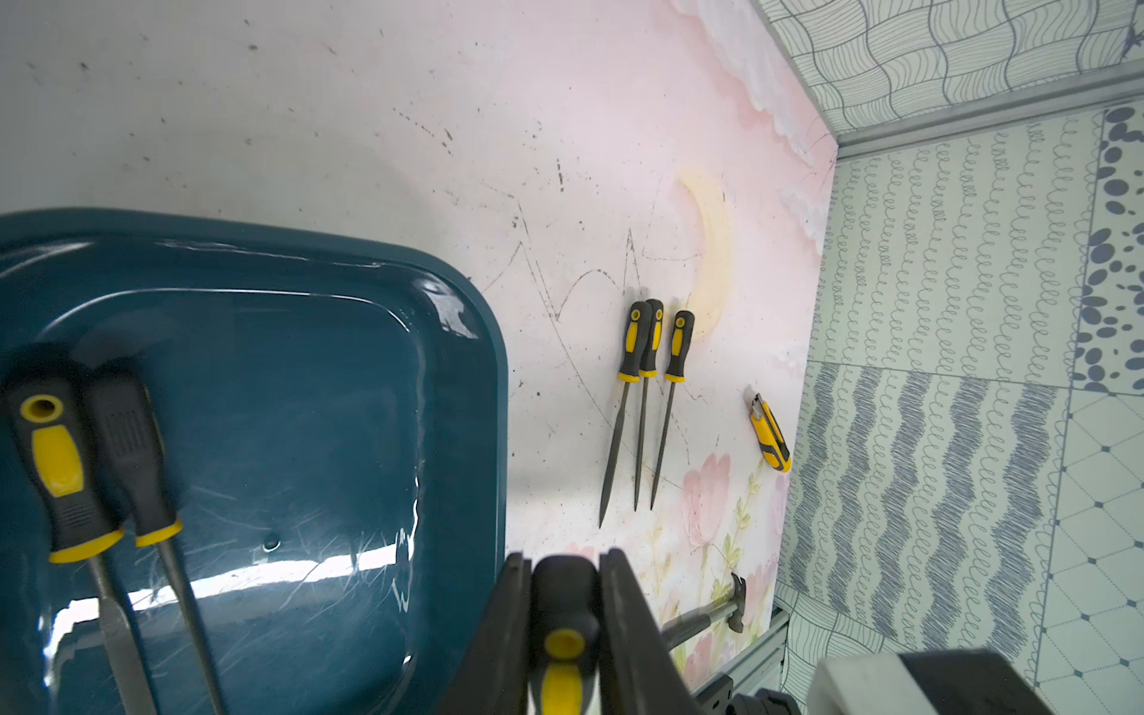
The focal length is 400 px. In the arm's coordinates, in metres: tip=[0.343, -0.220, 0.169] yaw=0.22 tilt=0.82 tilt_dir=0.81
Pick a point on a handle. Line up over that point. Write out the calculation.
Handle: at (685, 319)
Going straight down, the gripper lands at: (564, 575)
Gap right in the image ≈ 0.263 m
Gap up in the image ≈ 0.062 m
Image right, in the arm's axes = (cos(yaw), sin(yaw)) = (cos(0.22), sin(0.22)) = (0.976, 0.218)
Image up, in the arm's axes = (-sin(yaw), cos(yaw)) = (-0.218, 0.976)
Move = gap right × image right + gap up × image up = 0.263 × (0.976, 0.218) + 0.062 × (-0.218, 0.976) = (0.243, 0.118) m
Target = tip + move = (0.343, -0.220) + (0.243, 0.118) = (0.586, -0.102) m
Length of the move = √(0.243² + 0.118²) = 0.270 m
Lined up before the move (within 0.02 m)? 0.270 ≥ 0.02, so no
